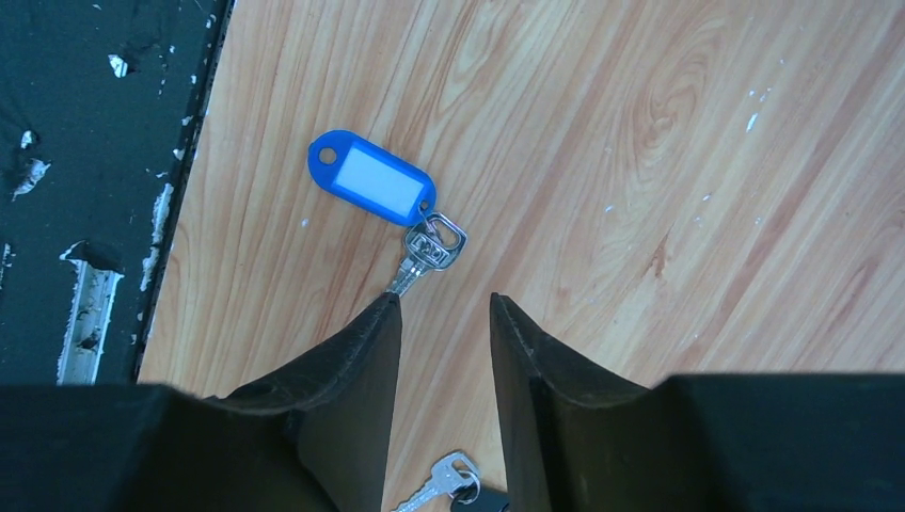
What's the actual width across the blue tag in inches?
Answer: ~0.9 in.
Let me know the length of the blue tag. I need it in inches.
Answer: ~1.9 in.
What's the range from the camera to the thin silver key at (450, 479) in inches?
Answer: ~9.3 in.
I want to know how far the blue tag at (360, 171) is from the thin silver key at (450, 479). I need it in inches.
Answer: ~6.6 in.
